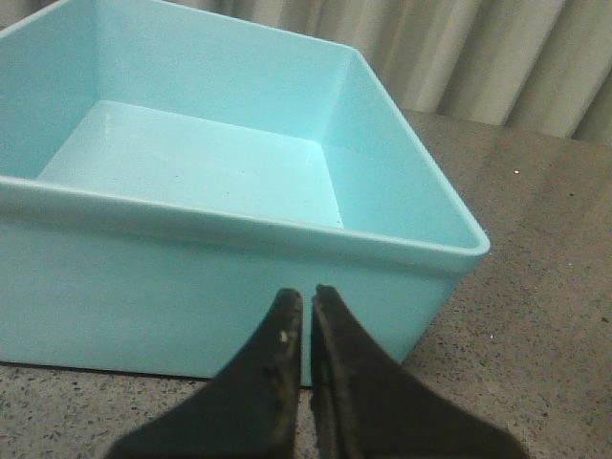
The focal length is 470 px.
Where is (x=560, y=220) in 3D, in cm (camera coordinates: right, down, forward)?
(26.5, 1.0, 49.6)

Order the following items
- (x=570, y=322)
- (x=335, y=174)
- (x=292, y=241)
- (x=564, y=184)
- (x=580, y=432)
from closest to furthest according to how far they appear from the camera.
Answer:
(x=292, y=241)
(x=580, y=432)
(x=570, y=322)
(x=335, y=174)
(x=564, y=184)

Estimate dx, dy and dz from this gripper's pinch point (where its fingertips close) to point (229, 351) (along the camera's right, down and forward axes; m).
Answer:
(-0.035, 0.031, 0.098)

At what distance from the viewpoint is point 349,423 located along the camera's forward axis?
5.7 cm

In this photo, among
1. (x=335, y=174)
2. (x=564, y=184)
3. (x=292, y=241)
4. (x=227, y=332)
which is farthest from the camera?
(x=564, y=184)

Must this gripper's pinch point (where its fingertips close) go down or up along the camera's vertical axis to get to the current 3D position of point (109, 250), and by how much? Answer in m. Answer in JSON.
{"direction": "up", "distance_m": 0.019}

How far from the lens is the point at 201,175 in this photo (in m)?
0.377

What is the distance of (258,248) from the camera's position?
178 millimetres

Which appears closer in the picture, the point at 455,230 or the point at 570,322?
the point at 455,230

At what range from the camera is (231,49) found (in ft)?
1.388

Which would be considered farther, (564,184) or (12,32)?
(564,184)

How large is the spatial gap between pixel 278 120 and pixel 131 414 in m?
0.316

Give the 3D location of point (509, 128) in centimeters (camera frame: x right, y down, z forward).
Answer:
(31.6, -12.8, 73.9)

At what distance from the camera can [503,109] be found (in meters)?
0.707

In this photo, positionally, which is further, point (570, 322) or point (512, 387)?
point (570, 322)

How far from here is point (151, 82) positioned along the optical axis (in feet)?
1.432

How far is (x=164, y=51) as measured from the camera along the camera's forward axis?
0.422 metres

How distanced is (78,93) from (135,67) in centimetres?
6.4

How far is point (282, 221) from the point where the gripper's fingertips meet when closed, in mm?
65

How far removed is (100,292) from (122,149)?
219 mm

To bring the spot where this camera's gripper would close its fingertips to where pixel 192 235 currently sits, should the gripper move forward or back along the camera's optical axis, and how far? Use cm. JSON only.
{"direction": "forward", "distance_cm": 5.6}

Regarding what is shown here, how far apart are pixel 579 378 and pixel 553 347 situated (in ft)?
0.079

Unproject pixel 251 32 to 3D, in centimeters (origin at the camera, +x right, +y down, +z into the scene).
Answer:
(-4.8, -15.7, 41.5)

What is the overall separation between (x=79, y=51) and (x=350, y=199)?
0.241 metres

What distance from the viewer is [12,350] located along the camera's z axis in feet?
0.666

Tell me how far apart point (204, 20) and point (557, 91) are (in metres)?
0.543

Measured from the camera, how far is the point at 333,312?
3.79 inches
